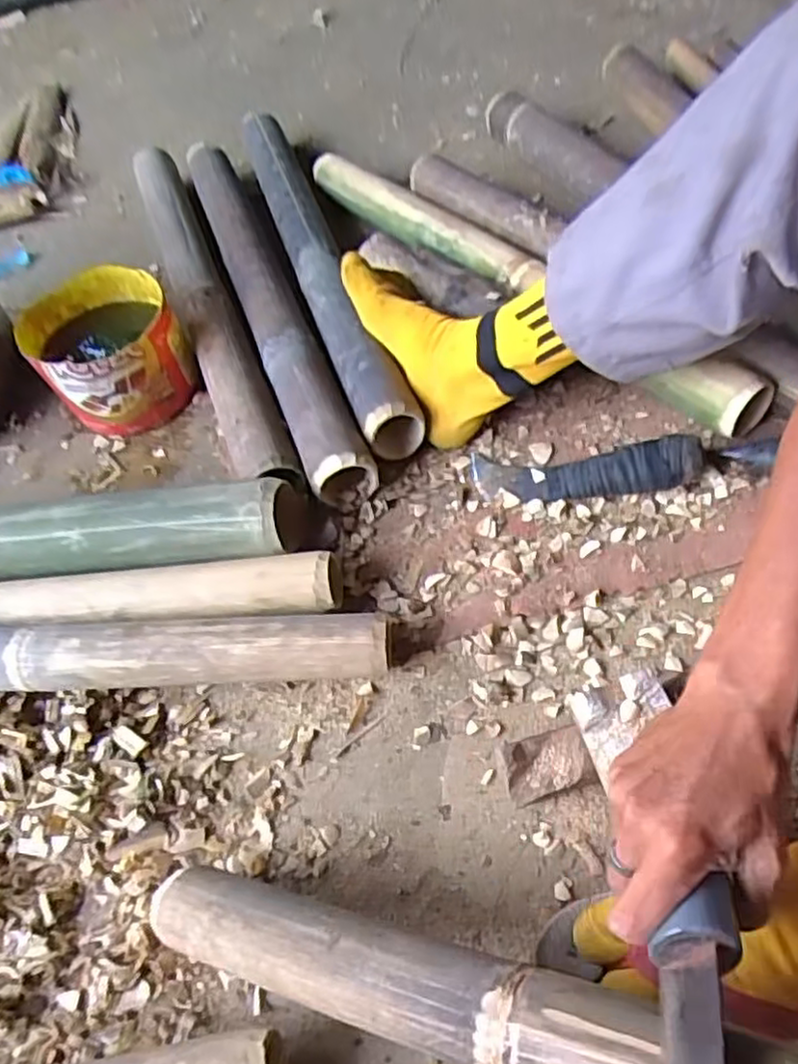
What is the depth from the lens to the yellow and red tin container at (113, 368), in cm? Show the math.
Edges: (67, 280), (161, 426)
Actual span across the view ≈ 18.8 cm
Apparent span = √((161 − 67)² + (426 − 280)²) = 174 px
Focal length ≈ 700 px
Depth = focal length × actual span ÷ apparent span = 700 × 18.8 ÷ 174 = 75.6 cm
